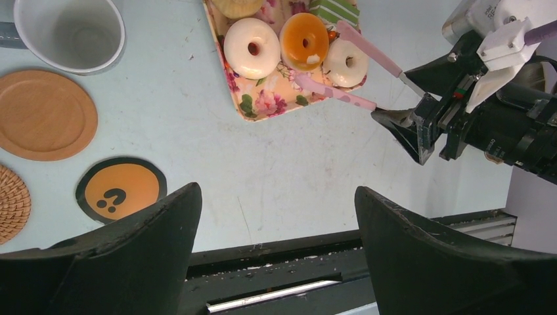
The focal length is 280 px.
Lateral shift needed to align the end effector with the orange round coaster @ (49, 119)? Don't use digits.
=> Left twenty-three centimetres
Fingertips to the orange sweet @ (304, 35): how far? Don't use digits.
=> Twenty-seven centimetres
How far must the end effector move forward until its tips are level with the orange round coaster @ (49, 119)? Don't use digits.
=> Thirteen centimetres
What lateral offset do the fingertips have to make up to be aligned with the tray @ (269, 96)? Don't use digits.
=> Left one centimetre
